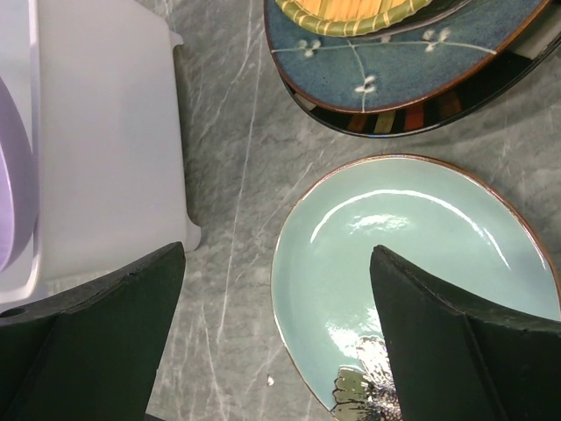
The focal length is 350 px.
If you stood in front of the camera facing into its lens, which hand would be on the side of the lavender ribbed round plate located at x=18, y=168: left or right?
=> Right.
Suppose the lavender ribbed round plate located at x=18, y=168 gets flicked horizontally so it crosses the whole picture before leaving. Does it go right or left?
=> Right.
